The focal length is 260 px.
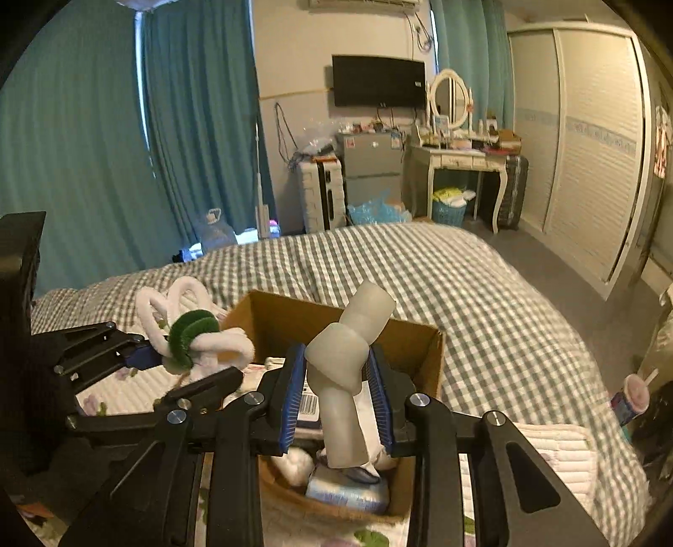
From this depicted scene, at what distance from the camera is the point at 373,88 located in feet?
4.983

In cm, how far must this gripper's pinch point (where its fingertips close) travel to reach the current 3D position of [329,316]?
14.2

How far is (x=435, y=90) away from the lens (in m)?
1.550

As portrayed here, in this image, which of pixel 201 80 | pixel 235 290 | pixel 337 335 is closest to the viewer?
pixel 337 335

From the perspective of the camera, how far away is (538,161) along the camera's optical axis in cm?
157.6

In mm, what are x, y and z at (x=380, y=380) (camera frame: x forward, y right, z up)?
(94, 17, -37)

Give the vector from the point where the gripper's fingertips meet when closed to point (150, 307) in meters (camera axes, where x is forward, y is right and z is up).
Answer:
(0.001, -0.114, 0.021)

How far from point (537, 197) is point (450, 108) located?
110.4 cm

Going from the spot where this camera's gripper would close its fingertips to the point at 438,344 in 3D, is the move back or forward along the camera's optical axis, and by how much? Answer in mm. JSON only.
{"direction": "forward", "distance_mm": 99}

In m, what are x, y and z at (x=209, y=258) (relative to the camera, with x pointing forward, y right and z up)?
(0.520, -0.276, 0.051)

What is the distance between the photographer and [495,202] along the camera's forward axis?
1843 millimetres

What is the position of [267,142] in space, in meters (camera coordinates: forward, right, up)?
(1.732, -0.520, 1.065)

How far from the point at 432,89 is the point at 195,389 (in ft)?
7.542

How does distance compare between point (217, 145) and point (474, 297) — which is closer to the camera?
point (474, 297)

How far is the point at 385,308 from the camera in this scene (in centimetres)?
12.4

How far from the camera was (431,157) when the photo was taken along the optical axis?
155.4 centimetres

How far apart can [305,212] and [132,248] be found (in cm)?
121.1

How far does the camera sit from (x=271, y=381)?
0.090 meters

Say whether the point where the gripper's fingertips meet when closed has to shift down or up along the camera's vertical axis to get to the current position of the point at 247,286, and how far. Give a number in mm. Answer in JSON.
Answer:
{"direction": "up", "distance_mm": 29}

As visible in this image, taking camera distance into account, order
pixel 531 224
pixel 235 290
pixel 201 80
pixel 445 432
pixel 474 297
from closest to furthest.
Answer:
1. pixel 445 432
2. pixel 474 297
3. pixel 235 290
4. pixel 201 80
5. pixel 531 224

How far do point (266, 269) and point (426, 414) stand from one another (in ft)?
1.466

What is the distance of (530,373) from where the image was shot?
0.259m

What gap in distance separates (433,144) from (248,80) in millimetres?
1490

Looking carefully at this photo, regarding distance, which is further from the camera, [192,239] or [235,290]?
[192,239]

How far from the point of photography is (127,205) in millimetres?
1214

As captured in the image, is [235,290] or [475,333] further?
[235,290]

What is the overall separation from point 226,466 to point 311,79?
2111 millimetres
